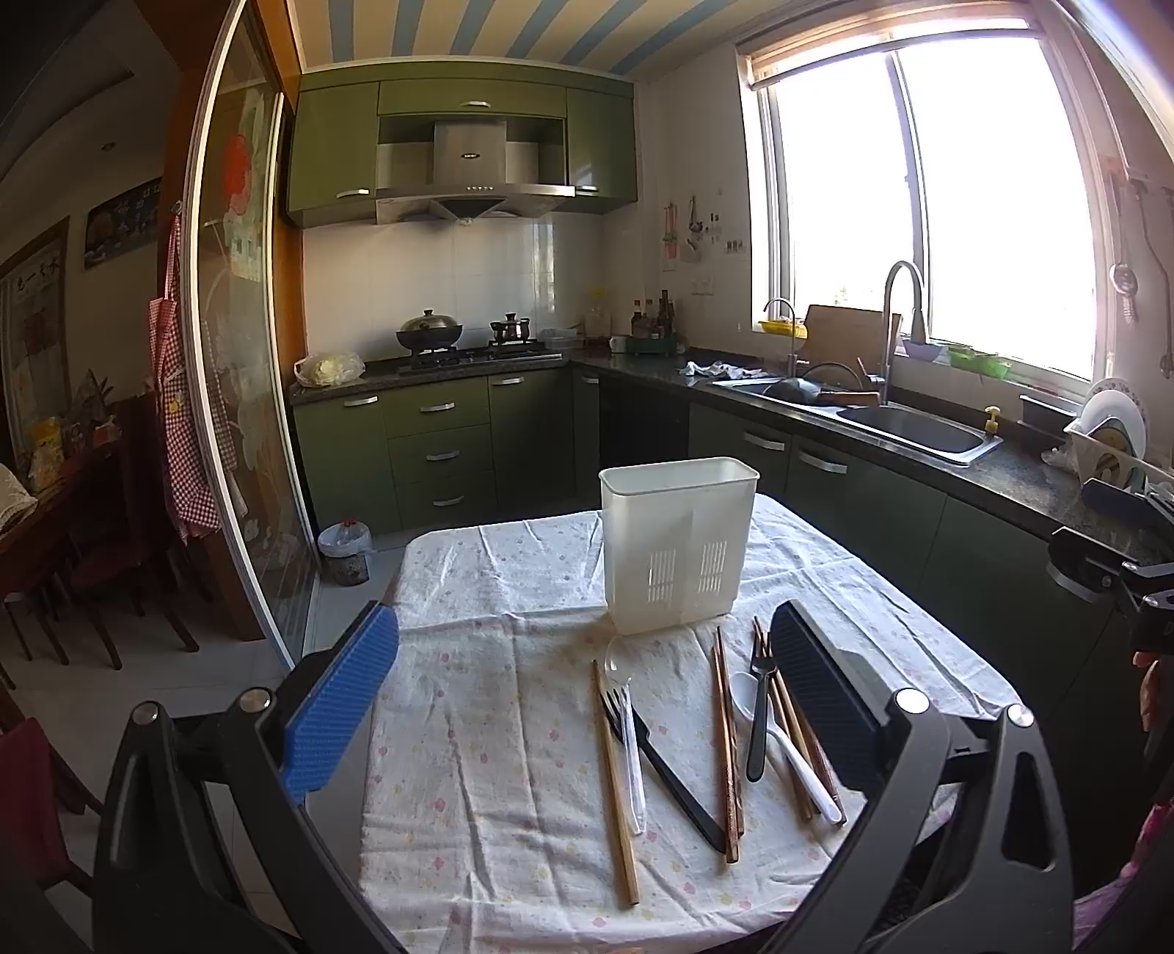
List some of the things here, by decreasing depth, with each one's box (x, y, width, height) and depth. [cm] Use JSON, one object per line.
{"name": "metal cooking pot", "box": [490, 313, 41, 30], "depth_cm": 214.1}
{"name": "black wok", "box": [396, 324, 67, 28], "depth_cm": 192.8}
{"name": "metal cooking pot", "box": [397, 309, 66, 43], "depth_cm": 189.4}
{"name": "stainless steel range hood", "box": [376, 119, 199, 105], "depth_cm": 174.6}
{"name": "white trash bin", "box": [317, 520, 55, 66], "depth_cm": 166.0}
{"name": "stainless steel sink", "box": [712, 378, 290, 87], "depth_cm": 89.5}
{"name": "translucent plastic container", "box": [600, 458, 159, 176], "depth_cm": 39.6}
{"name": "clear plastic spoon", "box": [605, 637, 41, 198], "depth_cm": 38.1}
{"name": "black fork", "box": [746, 641, 30, 141], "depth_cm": 36.9}
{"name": "white plastic spoon", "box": [730, 672, 113, 152], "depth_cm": 35.6}
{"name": "wooden chopstick", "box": [754, 617, 93, 208], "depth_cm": 28.4}
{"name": "black fork", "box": [603, 689, 123, 165], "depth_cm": 22.3}

